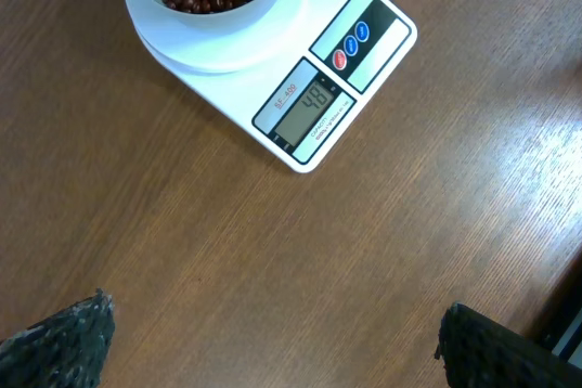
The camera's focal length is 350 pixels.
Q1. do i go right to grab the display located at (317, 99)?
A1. yes

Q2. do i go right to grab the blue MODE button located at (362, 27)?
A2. yes

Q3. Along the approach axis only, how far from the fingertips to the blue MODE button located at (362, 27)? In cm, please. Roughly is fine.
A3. 24 cm

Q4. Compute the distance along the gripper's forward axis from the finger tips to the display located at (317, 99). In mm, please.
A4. 214 mm

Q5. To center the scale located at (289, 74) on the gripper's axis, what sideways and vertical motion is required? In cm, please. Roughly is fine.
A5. right by 1 cm, up by 4 cm

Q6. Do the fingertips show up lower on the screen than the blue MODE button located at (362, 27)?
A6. yes

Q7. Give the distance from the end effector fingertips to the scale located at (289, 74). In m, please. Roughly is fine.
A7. 0.22 m

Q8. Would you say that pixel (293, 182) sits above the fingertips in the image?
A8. yes

